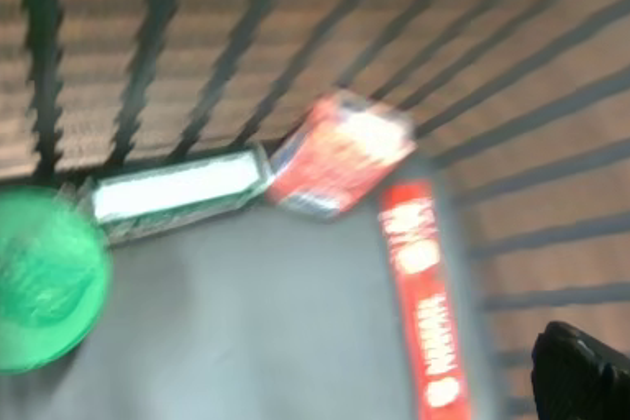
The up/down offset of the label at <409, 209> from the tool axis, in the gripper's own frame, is 4.2 inches down.
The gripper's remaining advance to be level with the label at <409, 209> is 9.1 inches.
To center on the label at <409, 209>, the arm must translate right.
